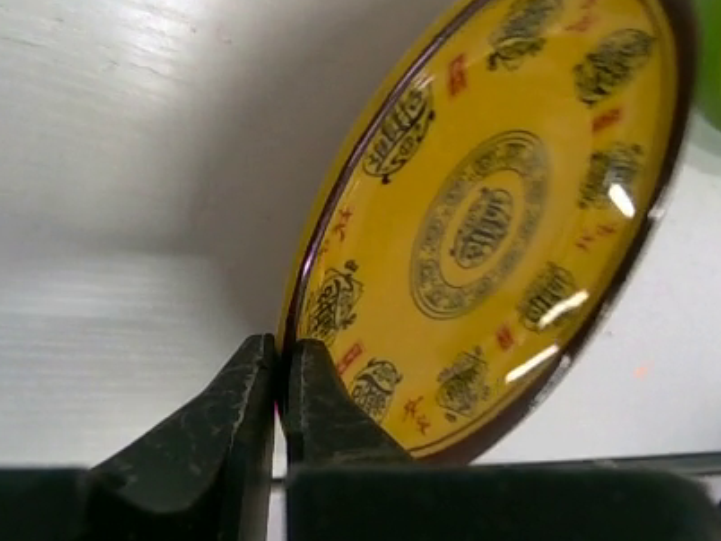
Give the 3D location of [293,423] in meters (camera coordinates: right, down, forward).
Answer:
(-0.009, 0.021, 0.095)

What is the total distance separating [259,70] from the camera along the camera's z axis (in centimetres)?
14.9

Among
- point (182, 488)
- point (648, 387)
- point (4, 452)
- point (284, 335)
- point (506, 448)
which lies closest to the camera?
point (182, 488)

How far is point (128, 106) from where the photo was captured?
13.9cm

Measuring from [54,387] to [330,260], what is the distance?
7.8 cm

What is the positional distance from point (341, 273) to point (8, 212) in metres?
0.073

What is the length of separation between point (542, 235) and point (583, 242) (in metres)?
0.016

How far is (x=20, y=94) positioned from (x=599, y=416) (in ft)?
0.867

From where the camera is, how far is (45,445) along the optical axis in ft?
0.588

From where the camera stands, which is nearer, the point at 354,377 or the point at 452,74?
the point at 452,74

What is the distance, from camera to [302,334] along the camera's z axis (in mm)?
148

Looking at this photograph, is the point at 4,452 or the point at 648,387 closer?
the point at 4,452

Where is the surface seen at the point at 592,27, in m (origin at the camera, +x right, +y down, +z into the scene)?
(0.055, -0.057, 0.170)

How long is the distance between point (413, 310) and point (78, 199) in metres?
0.093

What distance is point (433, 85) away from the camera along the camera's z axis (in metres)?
0.153

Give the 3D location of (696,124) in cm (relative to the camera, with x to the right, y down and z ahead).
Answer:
(10.4, -4.6, 22.6)

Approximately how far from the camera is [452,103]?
0.162 meters

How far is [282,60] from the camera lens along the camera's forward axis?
150mm

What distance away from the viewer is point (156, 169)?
0.493 ft

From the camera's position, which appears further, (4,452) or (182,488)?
(4,452)

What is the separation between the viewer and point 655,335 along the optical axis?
0.957 ft

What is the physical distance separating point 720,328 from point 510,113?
0.192m

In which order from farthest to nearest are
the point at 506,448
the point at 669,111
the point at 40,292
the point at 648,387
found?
the point at 648,387
the point at 506,448
the point at 669,111
the point at 40,292
